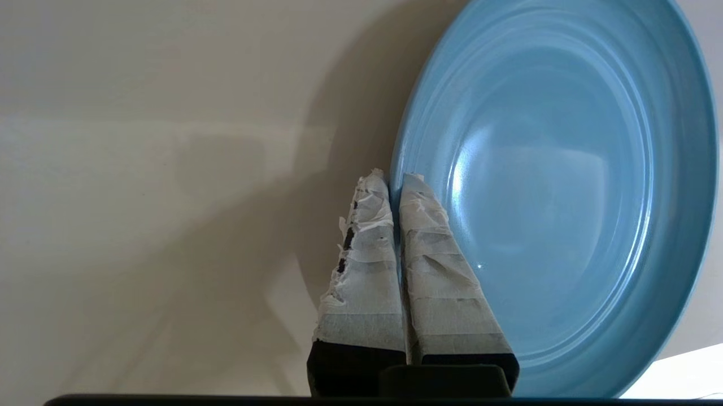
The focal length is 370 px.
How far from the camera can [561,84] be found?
168 mm

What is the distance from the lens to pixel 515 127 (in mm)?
166

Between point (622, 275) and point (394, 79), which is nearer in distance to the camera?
point (394, 79)

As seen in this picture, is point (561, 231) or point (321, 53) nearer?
point (321, 53)

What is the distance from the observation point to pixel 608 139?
18.2 cm

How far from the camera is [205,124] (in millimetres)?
121

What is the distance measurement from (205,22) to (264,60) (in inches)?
0.81

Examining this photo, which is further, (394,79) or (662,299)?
(662,299)

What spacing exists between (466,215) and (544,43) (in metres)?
0.082

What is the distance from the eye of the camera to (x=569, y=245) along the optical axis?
18.7 centimetres

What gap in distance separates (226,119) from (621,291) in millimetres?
212

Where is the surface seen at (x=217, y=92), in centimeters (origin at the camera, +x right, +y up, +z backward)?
(-4.8, 3.9, -12.1)

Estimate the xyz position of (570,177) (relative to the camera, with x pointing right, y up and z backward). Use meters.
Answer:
(0.104, 0.016, -0.181)

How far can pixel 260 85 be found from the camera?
0.125 m

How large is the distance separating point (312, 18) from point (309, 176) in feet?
0.180

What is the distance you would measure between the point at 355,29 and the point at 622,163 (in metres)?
0.153

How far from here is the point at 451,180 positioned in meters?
0.158

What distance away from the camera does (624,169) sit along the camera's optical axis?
188 mm

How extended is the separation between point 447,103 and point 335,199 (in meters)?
0.059

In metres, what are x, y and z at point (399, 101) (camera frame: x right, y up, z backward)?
(0.015, 0.043, -0.145)

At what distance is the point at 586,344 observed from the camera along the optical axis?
0.188 m
